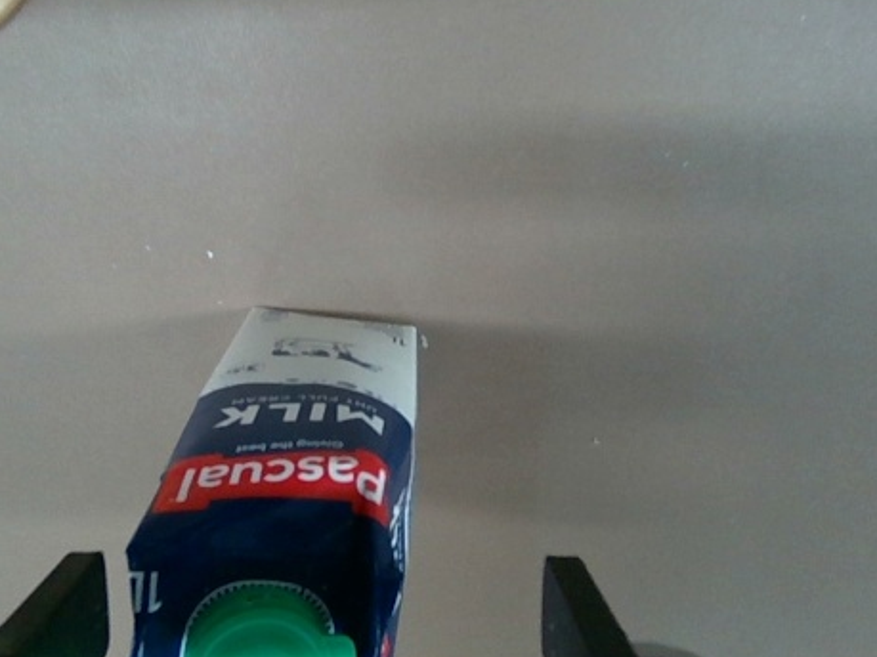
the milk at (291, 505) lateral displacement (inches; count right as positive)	-0.3
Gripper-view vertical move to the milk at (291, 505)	up
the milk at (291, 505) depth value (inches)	6.5
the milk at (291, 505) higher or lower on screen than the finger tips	higher
